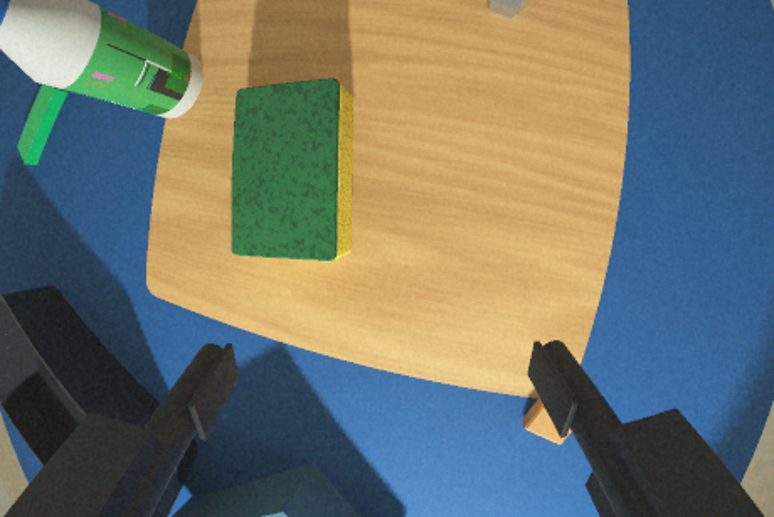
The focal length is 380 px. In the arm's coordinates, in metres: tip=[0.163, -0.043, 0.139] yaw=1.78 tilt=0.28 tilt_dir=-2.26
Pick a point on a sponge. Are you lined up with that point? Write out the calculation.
Sponge: at (293, 170)
Spot straight below the gripper: (416, 290)
Offset right in the picture ≈ -0.062 m
Offset up in the picture ≈ 0.069 m
Picture right, in the arm's axes = (cos(yaw), sin(yaw)) = (cos(1.78), sin(1.78)) = (-0.208, 0.978)
Picture up, in the arm's axes = (-sin(yaw), cos(yaw)) = (-0.978, -0.208)
Move = offset right × picture right + offset up × picture up = -0.062 × (-0.208, 0.978) + 0.069 × (-0.978, -0.208) = (-0.055, -0.075) m
Goal = tip + move = (0.163, -0.043) + (-0.055, -0.075) = (0.108, -0.118) m
Distance to move = √((-0.055)² + (-0.075)²) = 0.093 m
Lined up (within 0.02 m)? 0.093 ≥ 0.02, so no
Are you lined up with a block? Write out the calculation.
Block: at (542, 423)
Spot straight below the gripper: (416, 290)
Offset right in the picture ≈ 0.083 m
Offset up in the picture ≈ -0.084 m
Picture right, in the arm's axes = (cos(yaw), sin(yaw)) = (cos(1.78), sin(1.78)) = (-0.208, 0.978)
Picture up, in the arm's axes = (-sin(yaw), cos(yaw)) = (-0.978, -0.208)
Move = offset right × picture right + offset up × picture up = 0.083 × (-0.208, 0.978) + (-0.084) × (-0.978, -0.208) = (0.065, 0.099) m
Goal = tip + move = (0.163, -0.043) + (0.065, 0.099) = (0.228, 0.056) m
Distance to move = √(0.065² + 0.099²) = 0.118 m
Lined up (within 0.02 m)? 0.118 ≥ 0.02, so no
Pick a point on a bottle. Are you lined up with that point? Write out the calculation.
Bottle: at (86, 49)
Spot straight below the gripper: (416, 290)
Offset right in the picture ≈ -0.157 m
Offset up in the picture ≈ 0.136 m
Picture right, in the arm's axes = (cos(yaw), sin(yaw)) = (cos(1.78), sin(1.78)) = (-0.208, 0.978)
Picture up, in the arm's axes = (-sin(yaw), cos(yaw)) = (-0.978, -0.208)
Move = offset right × picture right + offset up × picture up = -0.157 × (-0.208, 0.978) + 0.136 × (-0.978, -0.208) = (-0.100, -0.182) m
Goal = tip + move = (0.163, -0.043) + (-0.100, -0.182) = (0.063, -0.225) m
Distance to move = √((-0.100)² + (-0.182)²) = 0.208 m
Lined up (within 0.02 m)? 0.208 ≥ 0.02, so no
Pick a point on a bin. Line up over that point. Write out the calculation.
Bin: at (71, 369)
Spot straight below the gripper: (416, 290)
Offset right in the picture ≈ -0.279 m
Offset up in the picture ≈ -0.083 m
Picture right, in the arm's axes = (cos(yaw), sin(yaw)) = (cos(1.78), sin(1.78)) = (-0.208, 0.978)
Picture up, in the arm's axes = (-sin(yaw), cos(yaw)) = (-0.978, -0.208)
Move = offset right × picture right + offset up × picture up = -0.279 × (-0.208, 0.978) + (-0.083) × (-0.978, -0.208) = (0.139, -0.256) m
Goal = tip + move = (0.163, -0.043) + (0.139, -0.256) = (0.302, -0.299) m
Distance to move = √(0.139² + (-0.256)²) = 0.291 m
Already lined up (within 0.02 m)? 0.291 ≥ 0.02, so no
